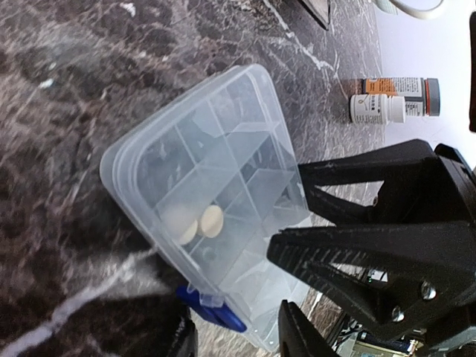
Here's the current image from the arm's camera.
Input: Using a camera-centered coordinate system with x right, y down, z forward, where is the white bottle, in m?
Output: 0.156, -0.072, 0.223
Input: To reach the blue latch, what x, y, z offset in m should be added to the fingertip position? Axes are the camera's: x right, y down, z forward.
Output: -0.006, -0.008, -0.014
